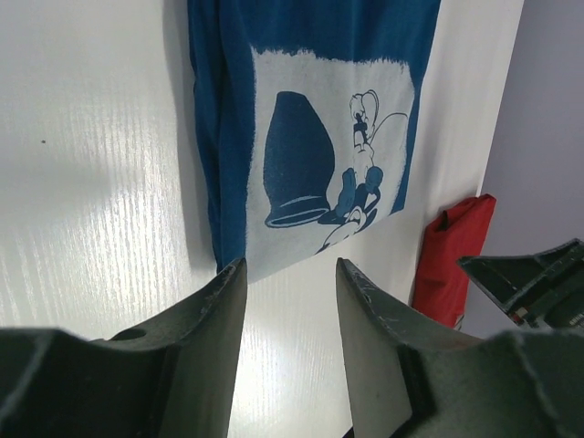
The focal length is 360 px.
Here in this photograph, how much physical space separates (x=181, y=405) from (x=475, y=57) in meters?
0.523

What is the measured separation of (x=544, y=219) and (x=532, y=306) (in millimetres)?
366

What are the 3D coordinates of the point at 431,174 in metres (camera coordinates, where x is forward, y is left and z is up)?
(0.446, -0.171, 0.059)

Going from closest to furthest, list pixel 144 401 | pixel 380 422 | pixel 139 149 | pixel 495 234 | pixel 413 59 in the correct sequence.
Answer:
pixel 144 401 → pixel 380 422 → pixel 139 149 → pixel 413 59 → pixel 495 234

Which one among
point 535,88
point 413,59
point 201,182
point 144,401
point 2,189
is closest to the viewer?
point 144,401

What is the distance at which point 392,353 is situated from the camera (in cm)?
6.4

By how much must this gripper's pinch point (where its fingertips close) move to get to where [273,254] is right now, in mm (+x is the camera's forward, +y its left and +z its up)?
(73, 12, -2)

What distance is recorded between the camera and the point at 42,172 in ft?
0.469

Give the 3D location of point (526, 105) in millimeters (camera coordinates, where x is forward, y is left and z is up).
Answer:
(619, -407, 204)

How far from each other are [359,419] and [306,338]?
9.50 inches

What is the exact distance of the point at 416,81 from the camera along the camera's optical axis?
0.289 meters

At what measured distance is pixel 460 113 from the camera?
464mm

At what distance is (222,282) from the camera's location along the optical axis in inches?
4.44

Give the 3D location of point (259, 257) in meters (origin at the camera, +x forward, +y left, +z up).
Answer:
(0.215, 0.021, -0.022)

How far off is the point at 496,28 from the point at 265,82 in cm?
46.2

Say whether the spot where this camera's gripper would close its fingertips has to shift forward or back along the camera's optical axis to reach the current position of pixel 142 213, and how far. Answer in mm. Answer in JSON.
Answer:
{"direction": "forward", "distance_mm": 30}

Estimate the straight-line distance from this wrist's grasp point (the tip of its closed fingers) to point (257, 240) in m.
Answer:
0.062

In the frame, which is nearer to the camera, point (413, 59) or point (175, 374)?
point (175, 374)

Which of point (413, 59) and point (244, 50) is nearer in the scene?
point (244, 50)

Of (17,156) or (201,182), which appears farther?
(201,182)

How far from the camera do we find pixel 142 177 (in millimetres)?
175

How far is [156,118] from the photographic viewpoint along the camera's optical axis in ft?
0.561

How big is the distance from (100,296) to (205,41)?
13.4 cm

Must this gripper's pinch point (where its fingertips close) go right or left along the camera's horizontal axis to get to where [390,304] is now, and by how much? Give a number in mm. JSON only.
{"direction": "right", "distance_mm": 27}

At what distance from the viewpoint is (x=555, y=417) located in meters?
0.030

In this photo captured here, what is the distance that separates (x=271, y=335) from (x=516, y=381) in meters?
0.269

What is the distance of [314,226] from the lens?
9.14 inches
